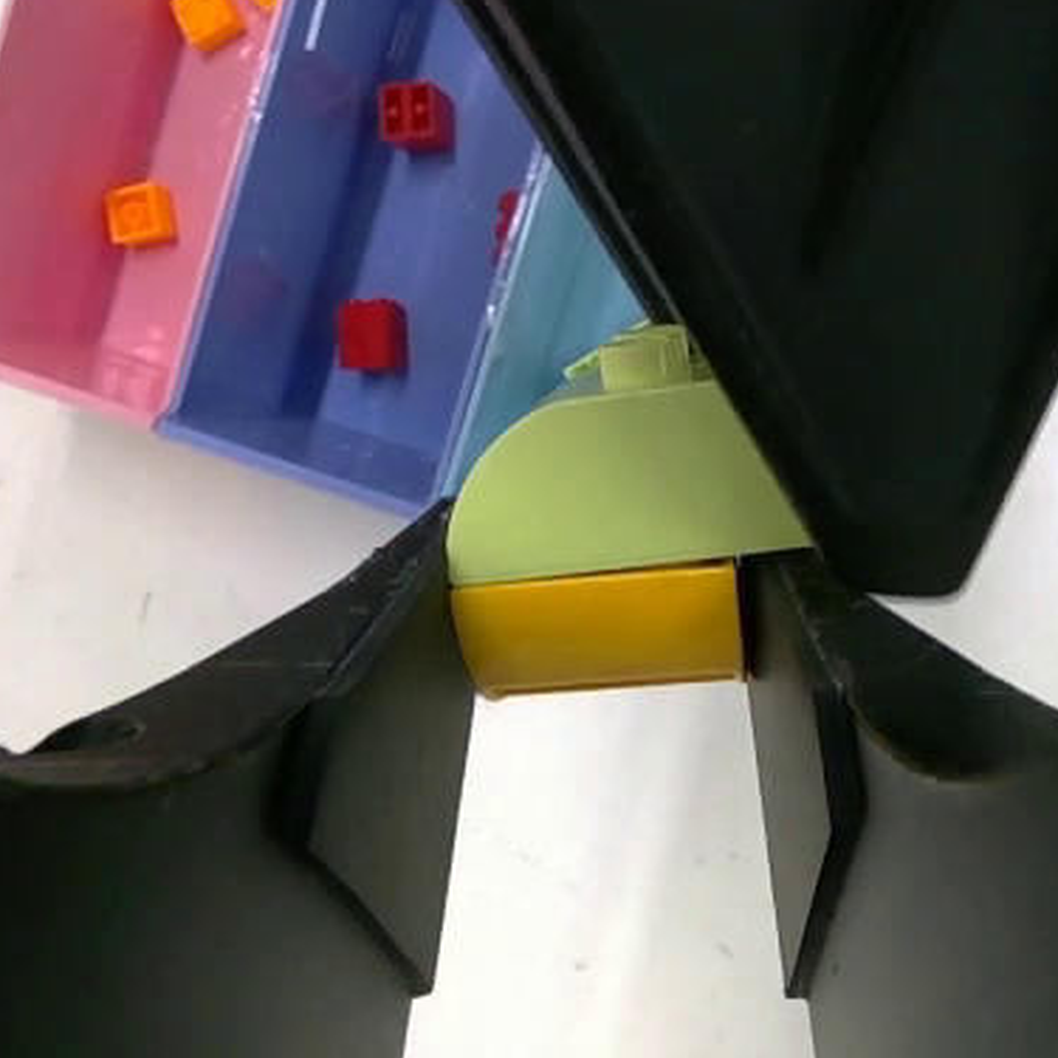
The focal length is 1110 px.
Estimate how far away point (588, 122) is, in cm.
7.4
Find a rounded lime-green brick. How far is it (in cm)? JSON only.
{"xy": [610, 481], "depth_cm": 11.6}
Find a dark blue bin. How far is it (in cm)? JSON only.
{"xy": [292, 221], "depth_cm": 30.7}
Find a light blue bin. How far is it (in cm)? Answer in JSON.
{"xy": [545, 311], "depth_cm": 30.8}
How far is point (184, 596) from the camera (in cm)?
35.4
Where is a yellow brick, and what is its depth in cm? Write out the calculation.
Pixel: (596, 624)
Endpoints: (465, 647), (740, 619)
Size in pixels = sqrt((740 - 465)^2 + (647 - 619)^2) = 276 px
Real size: about 3.1 cm
Distance from the camera = focal length * real size / size in pixels = 1110 * 3.1 / 276 = 12.5 cm
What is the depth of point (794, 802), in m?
0.09
